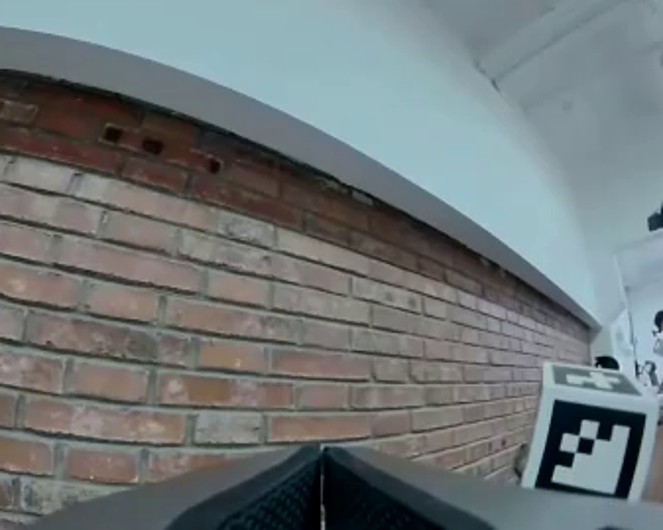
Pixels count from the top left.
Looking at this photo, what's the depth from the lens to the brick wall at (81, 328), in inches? 13.6 inches.
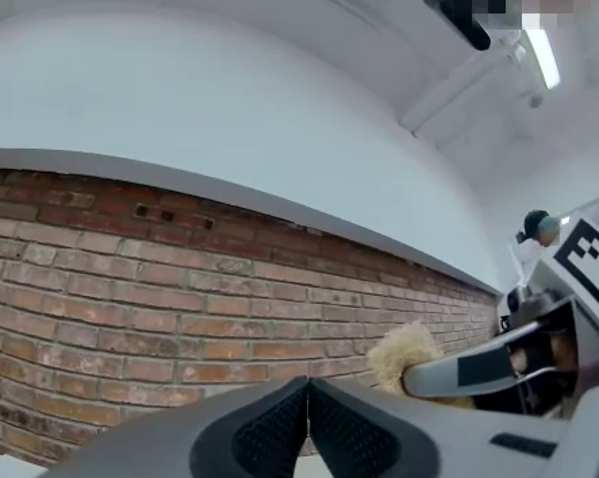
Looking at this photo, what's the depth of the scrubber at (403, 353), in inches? 5.0 inches.
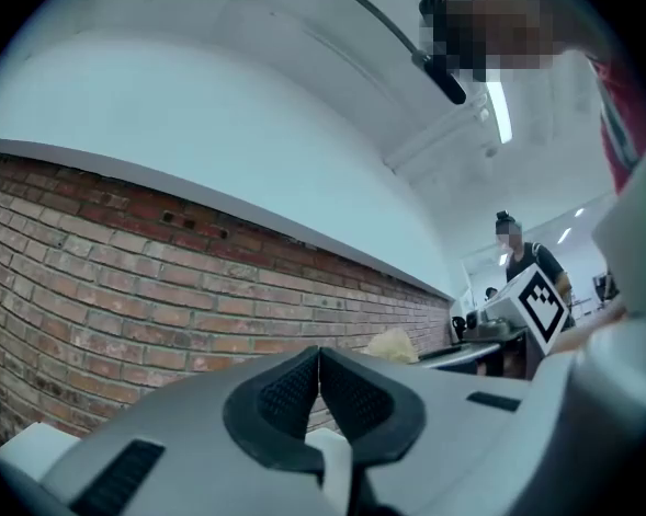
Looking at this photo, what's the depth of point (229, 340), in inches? 16.8 inches.
